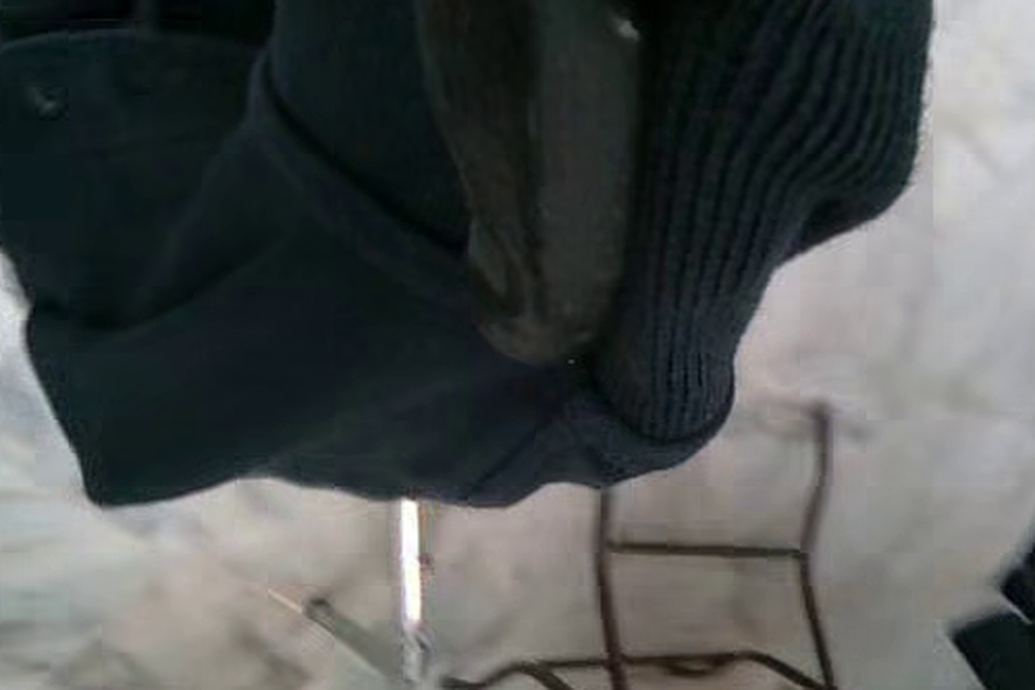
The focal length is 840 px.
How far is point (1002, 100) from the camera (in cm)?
107.8
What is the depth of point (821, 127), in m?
0.07
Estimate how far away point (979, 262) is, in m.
1.23
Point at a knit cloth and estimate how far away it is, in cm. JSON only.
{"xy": [788, 65], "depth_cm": 6.7}
